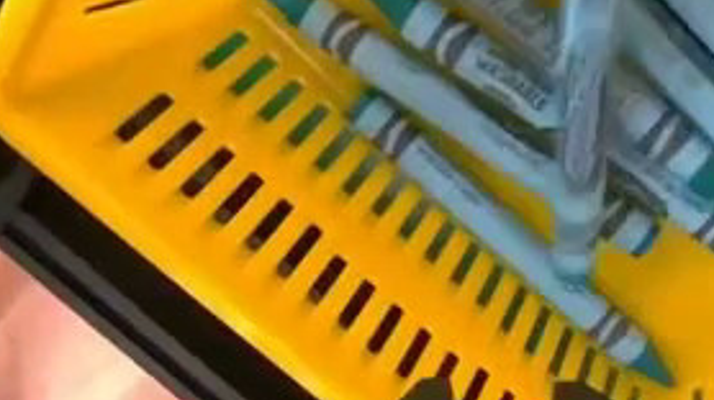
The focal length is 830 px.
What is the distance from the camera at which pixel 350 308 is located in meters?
0.15

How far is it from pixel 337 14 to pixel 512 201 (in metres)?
0.05

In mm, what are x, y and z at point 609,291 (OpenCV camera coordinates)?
(54, 19, 173)

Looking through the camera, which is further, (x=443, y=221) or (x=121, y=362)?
(x=121, y=362)

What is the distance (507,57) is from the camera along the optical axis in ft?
0.50

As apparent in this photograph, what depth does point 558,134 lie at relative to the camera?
0.15m

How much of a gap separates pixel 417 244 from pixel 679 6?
65 mm

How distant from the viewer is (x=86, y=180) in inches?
5.38

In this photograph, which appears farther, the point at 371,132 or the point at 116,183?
the point at 371,132

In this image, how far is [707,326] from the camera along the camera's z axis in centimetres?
16.6

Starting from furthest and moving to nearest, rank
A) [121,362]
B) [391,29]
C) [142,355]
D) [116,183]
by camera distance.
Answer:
[121,362] → [142,355] → [391,29] → [116,183]

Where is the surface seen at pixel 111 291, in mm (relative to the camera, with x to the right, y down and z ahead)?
(-62, 24, 216)

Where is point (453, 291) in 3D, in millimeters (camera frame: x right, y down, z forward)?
(19, 18, 165)

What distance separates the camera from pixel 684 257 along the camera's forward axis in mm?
163

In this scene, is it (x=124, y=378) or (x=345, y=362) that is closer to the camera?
(x=345, y=362)

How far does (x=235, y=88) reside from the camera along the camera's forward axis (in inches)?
6.34

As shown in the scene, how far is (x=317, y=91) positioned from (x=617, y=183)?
6.2 cm

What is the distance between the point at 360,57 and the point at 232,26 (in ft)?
0.09

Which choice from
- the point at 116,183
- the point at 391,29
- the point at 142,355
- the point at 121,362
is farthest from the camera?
the point at 121,362

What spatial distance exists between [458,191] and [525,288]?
1.05 inches

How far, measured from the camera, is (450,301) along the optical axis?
6.42 inches

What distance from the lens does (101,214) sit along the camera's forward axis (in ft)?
0.45
